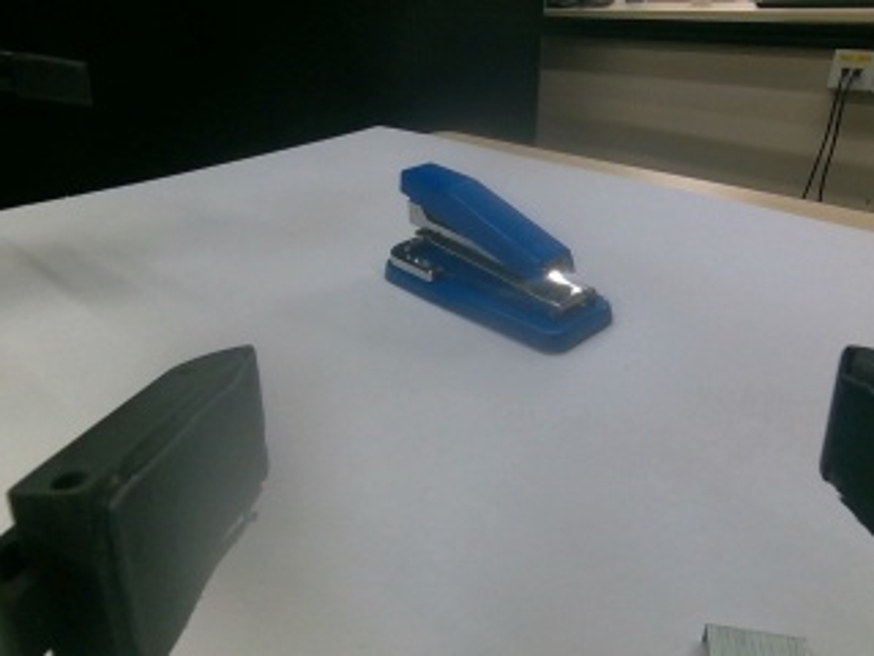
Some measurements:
> How wide must the gripper open to fit around the blue stapler in cm?
5.7 centimeters
> I want to know how far the blue stapler is from the camera. Measure in cm.
30.6 centimeters
